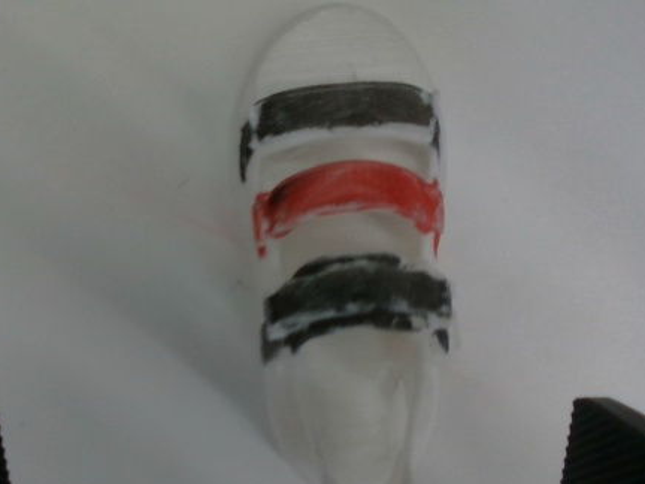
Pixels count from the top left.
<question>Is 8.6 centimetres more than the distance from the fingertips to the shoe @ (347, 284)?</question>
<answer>Yes</answer>
